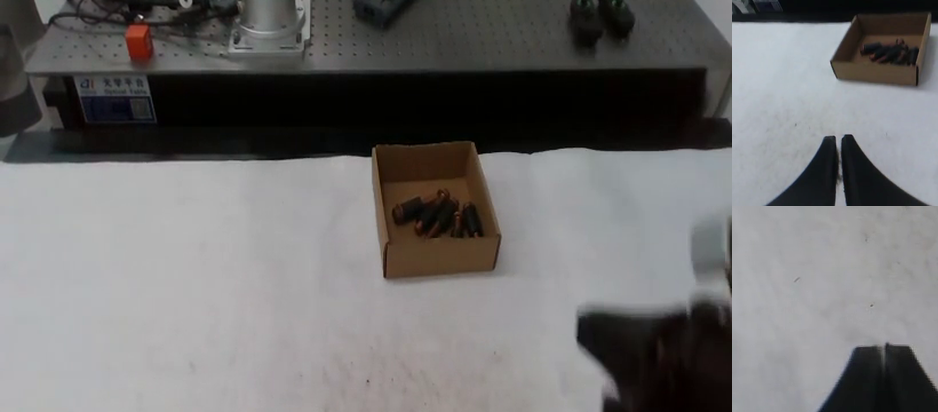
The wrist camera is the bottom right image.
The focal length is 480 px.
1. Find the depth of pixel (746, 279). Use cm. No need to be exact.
29 centimetres
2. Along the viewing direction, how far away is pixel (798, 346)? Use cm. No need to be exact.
28 centimetres
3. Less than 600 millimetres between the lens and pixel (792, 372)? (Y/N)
Y
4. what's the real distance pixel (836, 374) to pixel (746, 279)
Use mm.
77 millimetres
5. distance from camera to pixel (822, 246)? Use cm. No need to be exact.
32 centimetres
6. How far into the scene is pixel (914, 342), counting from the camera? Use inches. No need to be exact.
12 inches
